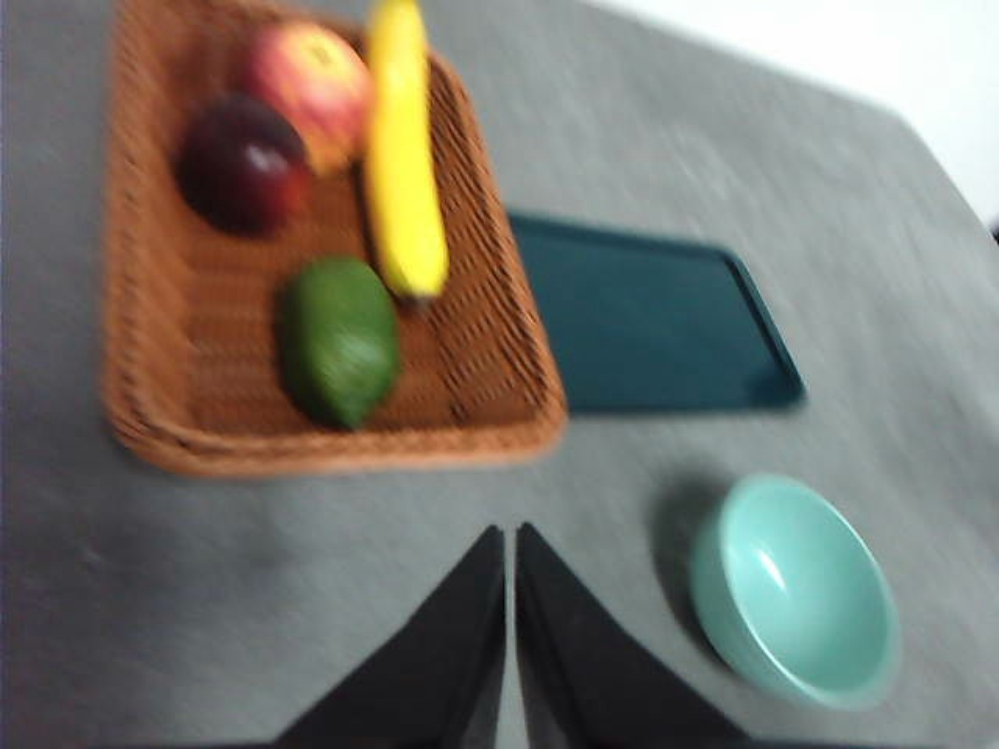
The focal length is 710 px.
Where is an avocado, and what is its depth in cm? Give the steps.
Position in the image: (339, 342)
Endpoints: (278, 346), (398, 340)
Size in pixels = √((398 - 278)² + (346 - 340)²) = 120 px
Actual size ≈ 5.7 cm
Distance = focal length · actual size / size in pixels = 710 · 5.7 / 120 = 33.7 cm
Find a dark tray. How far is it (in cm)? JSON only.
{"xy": [650, 315], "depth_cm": 52.3}
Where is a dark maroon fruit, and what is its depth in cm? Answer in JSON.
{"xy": [242, 161], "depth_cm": 33.3}
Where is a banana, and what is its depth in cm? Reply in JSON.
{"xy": [401, 149], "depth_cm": 40.2}
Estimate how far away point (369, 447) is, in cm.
28.6
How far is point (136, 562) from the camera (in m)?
0.283
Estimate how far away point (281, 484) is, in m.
0.327
